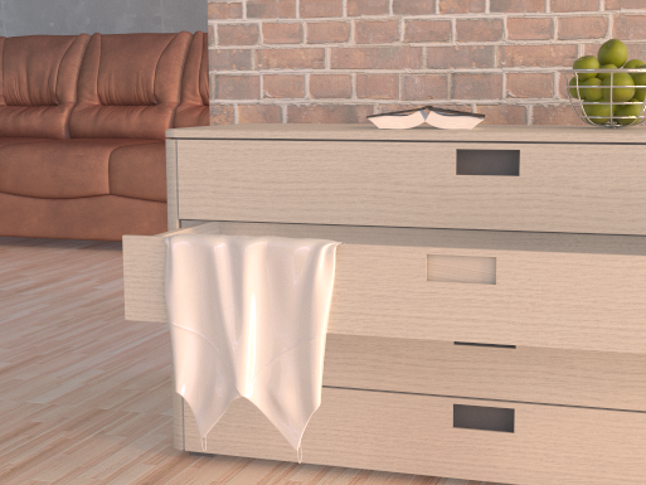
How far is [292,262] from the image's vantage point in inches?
67.7

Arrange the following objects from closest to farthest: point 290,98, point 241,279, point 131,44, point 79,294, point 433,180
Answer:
point 241,279, point 433,180, point 290,98, point 79,294, point 131,44

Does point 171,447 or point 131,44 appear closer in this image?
point 171,447

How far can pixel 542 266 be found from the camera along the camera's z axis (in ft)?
5.28

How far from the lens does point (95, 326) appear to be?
327cm

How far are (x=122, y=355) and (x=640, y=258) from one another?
1676 millimetres

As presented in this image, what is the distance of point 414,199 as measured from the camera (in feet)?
6.15

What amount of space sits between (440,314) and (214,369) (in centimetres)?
38

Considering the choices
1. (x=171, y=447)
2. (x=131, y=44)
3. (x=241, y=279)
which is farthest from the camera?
(x=131, y=44)

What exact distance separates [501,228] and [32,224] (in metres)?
3.41

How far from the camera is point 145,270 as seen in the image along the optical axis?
1.81 m

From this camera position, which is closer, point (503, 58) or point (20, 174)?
point (503, 58)

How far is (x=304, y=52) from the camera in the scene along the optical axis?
238 cm

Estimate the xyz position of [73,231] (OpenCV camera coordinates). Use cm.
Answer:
(-107, -5, 480)

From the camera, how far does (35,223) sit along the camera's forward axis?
15.9 ft

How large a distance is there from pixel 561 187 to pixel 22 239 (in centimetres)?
382

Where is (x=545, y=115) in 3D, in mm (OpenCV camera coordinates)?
(447, -255, 2234)

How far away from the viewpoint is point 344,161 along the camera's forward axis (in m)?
1.90

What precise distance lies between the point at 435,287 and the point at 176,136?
1.96 ft

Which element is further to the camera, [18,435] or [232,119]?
[232,119]

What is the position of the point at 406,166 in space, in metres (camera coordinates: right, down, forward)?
(0.14, -0.13, 1.87)

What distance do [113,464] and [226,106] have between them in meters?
0.83

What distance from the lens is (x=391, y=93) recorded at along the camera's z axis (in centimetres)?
233
